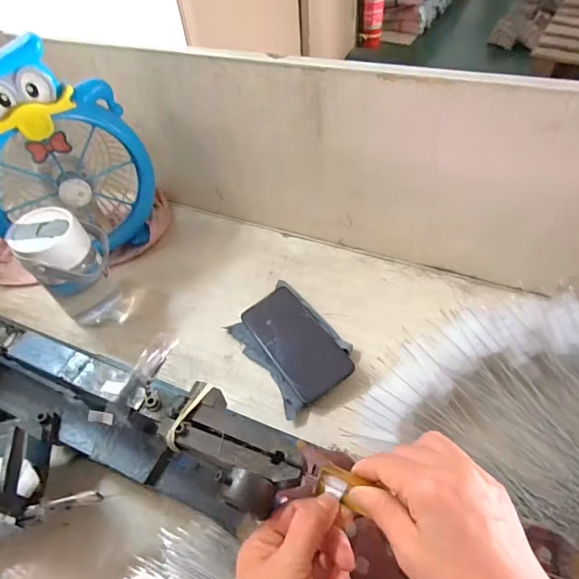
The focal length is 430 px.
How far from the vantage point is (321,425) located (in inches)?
19.70

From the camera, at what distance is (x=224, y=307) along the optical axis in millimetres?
616

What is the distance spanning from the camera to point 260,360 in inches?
21.53

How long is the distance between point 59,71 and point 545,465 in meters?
0.77

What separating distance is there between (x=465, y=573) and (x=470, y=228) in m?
0.44

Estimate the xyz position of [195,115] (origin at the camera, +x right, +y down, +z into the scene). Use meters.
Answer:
(-0.135, -0.249, 0.610)

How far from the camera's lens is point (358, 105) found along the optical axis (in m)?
0.49

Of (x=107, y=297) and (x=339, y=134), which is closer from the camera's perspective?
(x=339, y=134)

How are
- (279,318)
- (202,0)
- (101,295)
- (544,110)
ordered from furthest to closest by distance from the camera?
(202,0)
(101,295)
(279,318)
(544,110)

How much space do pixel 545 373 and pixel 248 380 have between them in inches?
13.47

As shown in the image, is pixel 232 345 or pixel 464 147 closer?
pixel 464 147

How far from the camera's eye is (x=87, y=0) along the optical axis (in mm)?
1041

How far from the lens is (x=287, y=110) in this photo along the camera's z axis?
538mm

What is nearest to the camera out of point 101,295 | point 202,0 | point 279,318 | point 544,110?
point 544,110

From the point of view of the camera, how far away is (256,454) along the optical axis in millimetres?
320

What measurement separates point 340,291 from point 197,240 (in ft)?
0.85

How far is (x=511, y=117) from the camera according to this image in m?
0.44

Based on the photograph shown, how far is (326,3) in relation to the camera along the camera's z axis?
220.4cm

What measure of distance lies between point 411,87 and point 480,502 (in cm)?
40.2

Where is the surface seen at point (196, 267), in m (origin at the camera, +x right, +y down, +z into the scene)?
(-0.145, -0.034, 0.663)

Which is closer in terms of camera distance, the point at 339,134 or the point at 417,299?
the point at 339,134

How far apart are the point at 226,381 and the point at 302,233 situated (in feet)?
0.89

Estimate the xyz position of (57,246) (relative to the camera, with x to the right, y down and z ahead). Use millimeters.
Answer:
(-273, -50, 504)
